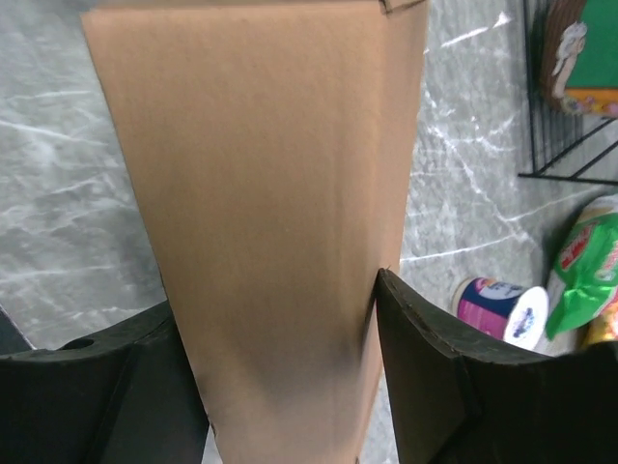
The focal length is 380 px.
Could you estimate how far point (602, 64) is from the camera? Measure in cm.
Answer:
approximately 31.4 cm
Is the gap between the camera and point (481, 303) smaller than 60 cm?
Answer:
yes
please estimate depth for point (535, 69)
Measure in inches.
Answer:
approximately 14.6 in
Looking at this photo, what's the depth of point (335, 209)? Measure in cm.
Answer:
approximately 8.3 cm
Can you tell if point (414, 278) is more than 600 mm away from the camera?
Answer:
no
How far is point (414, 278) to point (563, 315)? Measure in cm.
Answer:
approximately 24.9 cm
